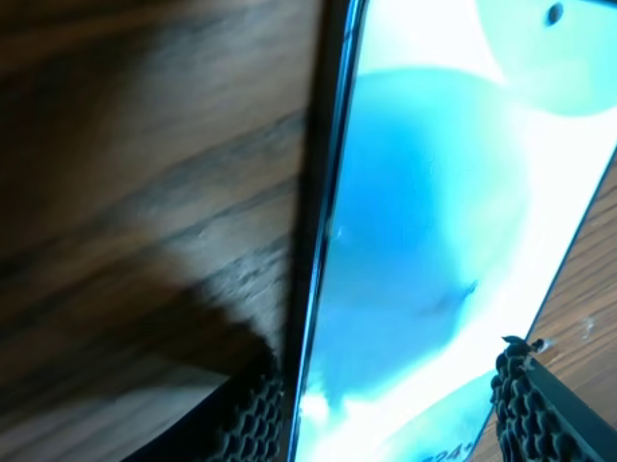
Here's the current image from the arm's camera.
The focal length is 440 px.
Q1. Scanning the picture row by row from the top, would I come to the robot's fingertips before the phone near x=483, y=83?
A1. no

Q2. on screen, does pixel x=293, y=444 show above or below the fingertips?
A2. below

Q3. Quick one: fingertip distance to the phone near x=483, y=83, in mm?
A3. about 64 mm

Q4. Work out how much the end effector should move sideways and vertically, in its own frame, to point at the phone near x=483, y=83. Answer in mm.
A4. 19 mm right, 61 mm up

